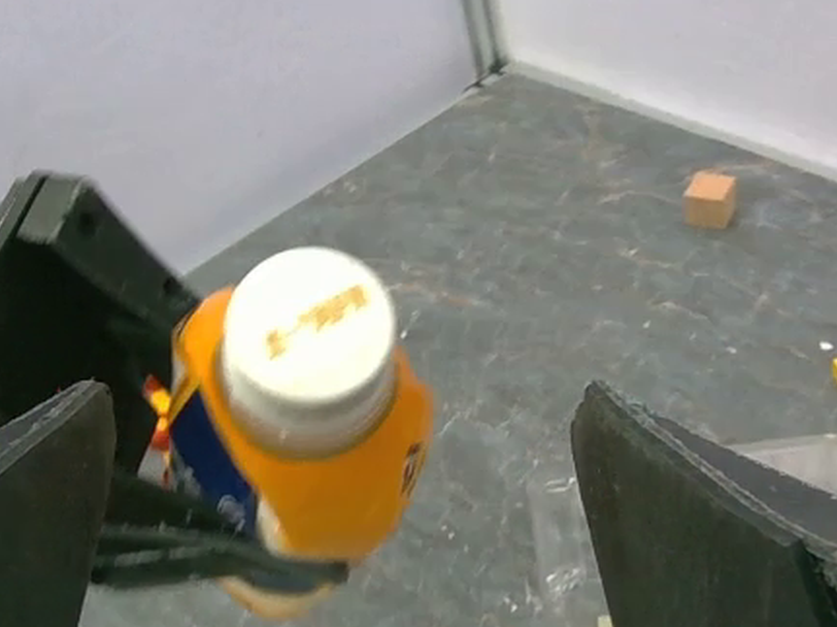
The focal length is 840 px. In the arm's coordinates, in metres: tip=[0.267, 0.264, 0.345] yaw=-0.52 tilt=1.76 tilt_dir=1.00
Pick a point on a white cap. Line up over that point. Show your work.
White cap: at (305, 356)
Going straight down, the gripper lands at: (342, 395)
Offset right in the image ≈ -0.002 m
Offset up in the image ≈ -0.002 m
Image right, in the arm's axes = (cos(yaw), sin(yaw)) = (cos(-0.52), sin(-0.52)) = (0.868, -0.497)
Image up, in the arm's axes = (-sin(yaw), cos(yaw)) = (0.497, 0.868)
Move = offset right * image right + offset up * image up = -0.002 * (0.868, -0.497) + (-0.002) * (0.497, 0.868) = (-0.003, -0.001) m
New position = tip + move = (0.267, 0.264) + (-0.003, -0.001) = (0.264, 0.263) m
Distance to move = sqrt((-0.003)^2 + (-0.001)^2) = 0.003 m
Lined up before moving (within 0.02 m)? 0.003 < 0.02, so yes
